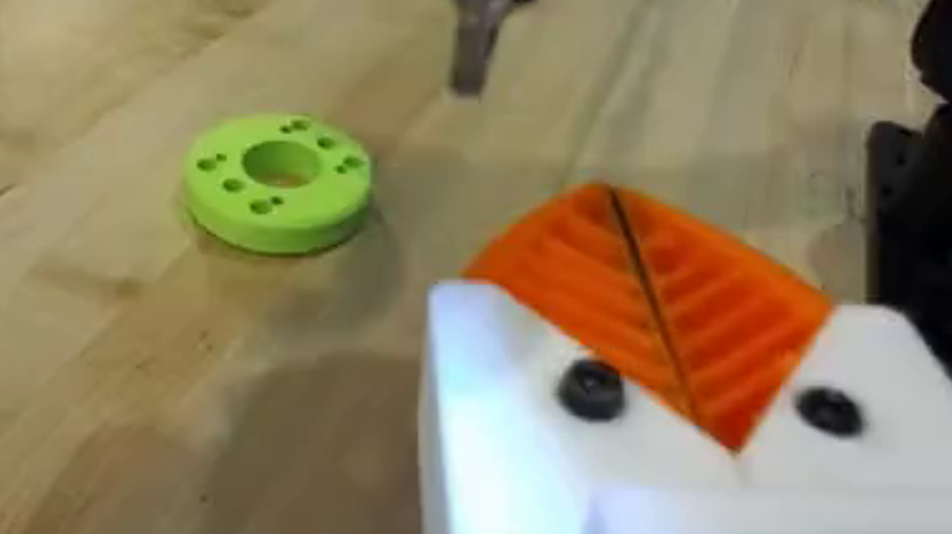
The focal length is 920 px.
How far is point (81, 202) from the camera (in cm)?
42.0
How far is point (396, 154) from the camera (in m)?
0.484
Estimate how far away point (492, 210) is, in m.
0.458
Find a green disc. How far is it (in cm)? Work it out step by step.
Pixel: (278, 170)
Endpoints: (185, 185), (371, 185)
Size in pixels = 371 - 185 = 186 px
Actual size ≈ 8.5 cm
Depth = focal length · actual size / size in pixels = 920 · 8.5 / 186 = 42.0 cm
